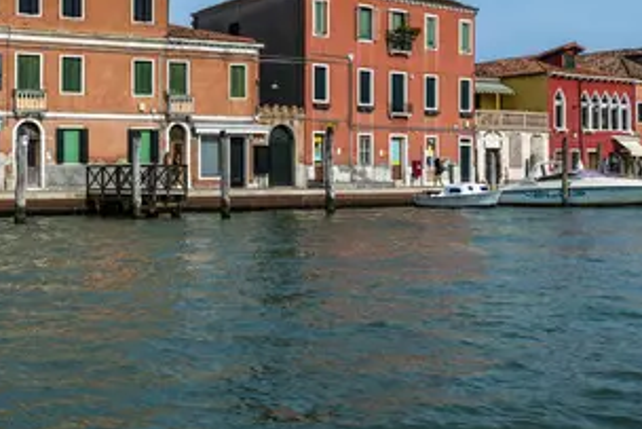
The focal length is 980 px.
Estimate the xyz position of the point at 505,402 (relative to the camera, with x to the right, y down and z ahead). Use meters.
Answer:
(1.28, 1.30, 6.98)

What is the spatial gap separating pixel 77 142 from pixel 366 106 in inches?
473

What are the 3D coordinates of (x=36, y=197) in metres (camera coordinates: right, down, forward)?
(-7.86, -0.46, 26.56)

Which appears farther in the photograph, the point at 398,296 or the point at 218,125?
the point at 218,125

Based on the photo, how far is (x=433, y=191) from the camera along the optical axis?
34.5 m

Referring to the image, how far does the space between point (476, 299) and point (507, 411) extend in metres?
5.41

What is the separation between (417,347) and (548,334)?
1582 millimetres

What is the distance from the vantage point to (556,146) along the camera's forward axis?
45568 millimetres

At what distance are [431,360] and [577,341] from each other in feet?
5.90

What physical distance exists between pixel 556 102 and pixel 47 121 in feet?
81.1

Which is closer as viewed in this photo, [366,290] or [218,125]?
[366,290]

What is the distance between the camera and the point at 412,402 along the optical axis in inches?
273

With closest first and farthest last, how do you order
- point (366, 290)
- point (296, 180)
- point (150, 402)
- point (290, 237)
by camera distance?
point (150, 402) < point (366, 290) < point (290, 237) < point (296, 180)

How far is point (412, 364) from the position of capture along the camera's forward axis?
815 centimetres

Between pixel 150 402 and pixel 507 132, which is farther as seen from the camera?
pixel 507 132

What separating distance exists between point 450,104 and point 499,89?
4.49 meters

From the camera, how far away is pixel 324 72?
36971 mm

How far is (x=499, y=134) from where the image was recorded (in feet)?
140

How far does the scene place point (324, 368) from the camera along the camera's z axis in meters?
7.95

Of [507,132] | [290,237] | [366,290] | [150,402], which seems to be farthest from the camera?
[507,132]

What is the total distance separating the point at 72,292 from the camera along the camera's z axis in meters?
12.0

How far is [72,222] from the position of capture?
24359 millimetres

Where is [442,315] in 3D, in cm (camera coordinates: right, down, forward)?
(130, 108, 1071)
